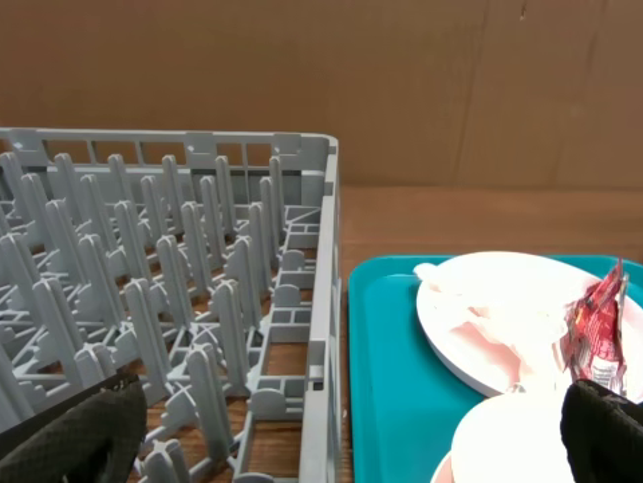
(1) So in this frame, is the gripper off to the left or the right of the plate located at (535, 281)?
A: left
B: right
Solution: A
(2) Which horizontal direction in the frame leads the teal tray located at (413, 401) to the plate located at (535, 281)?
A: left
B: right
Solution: B
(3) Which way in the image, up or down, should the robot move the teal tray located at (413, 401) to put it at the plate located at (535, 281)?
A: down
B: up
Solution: B
